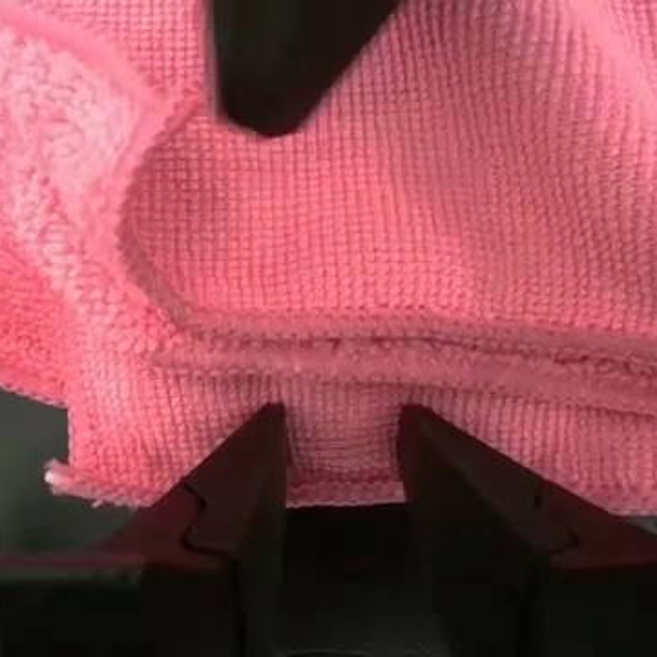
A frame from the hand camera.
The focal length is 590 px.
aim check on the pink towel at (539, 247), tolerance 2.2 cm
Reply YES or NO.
NO.
